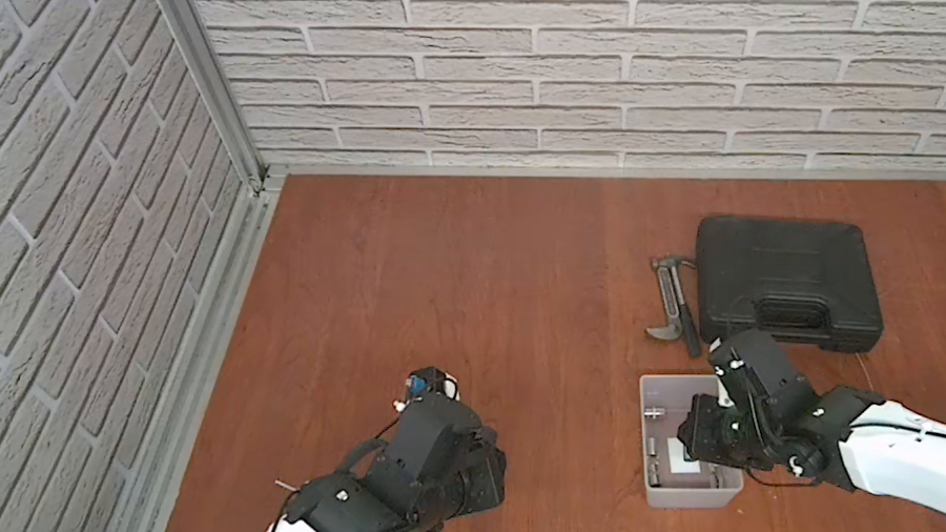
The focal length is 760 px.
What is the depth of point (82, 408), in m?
0.848
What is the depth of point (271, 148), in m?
1.238
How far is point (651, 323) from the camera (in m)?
1.044
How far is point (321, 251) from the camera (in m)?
1.141
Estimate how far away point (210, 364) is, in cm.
102.9
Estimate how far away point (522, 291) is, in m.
1.087
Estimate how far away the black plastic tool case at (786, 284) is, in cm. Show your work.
Opposite edges: (696, 278), (876, 289)
True size ≈ 24.1 cm
Size in pixels = √((876 - 696)² + (289 - 278)²) = 180 px
Distance = focal length × true size / size in pixels = 760 × 24.1 / 180 = 101.8 cm
